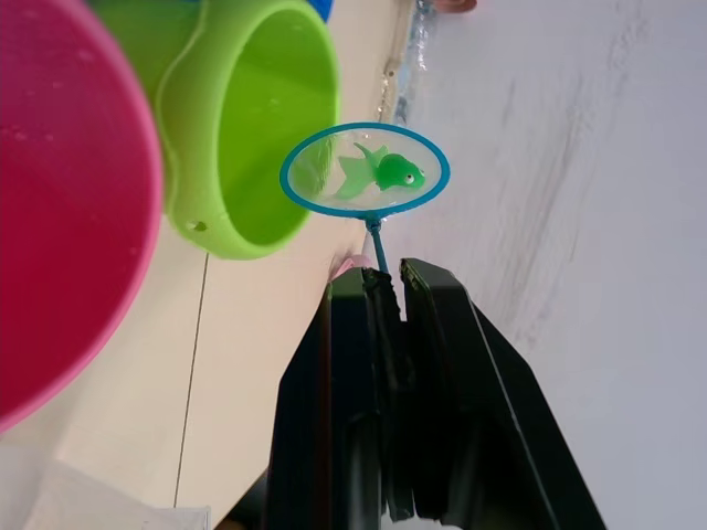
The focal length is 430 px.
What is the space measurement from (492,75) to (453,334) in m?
0.690

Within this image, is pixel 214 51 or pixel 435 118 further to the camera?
pixel 435 118

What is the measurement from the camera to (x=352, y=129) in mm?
217

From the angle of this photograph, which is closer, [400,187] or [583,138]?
[400,187]

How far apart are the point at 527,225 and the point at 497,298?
128 millimetres

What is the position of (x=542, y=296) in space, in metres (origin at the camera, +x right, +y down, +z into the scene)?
(0.299, 0.053, 0.678)

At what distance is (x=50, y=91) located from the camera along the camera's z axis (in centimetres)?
12.8

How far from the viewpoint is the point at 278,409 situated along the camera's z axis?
0.062 m

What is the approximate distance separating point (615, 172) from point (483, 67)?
24.9cm

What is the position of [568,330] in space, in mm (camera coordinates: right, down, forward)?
(332, 105, 664)

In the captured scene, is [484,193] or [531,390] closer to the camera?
[531,390]

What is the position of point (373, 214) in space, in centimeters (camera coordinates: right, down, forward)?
(0.9, -2.0, 18.6)

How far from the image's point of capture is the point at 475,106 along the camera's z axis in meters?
0.671

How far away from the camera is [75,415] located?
24.9cm

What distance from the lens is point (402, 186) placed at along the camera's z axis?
195 millimetres

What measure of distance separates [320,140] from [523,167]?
1.795 ft

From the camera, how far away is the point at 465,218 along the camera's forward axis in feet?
2.322

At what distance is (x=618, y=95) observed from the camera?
601mm

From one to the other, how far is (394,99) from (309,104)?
0.454 metres

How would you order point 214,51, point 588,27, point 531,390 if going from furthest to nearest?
point 588,27 → point 214,51 → point 531,390

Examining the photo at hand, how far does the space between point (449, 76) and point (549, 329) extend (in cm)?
42.5

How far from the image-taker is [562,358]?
674 millimetres

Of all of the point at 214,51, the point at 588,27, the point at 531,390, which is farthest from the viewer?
the point at 588,27
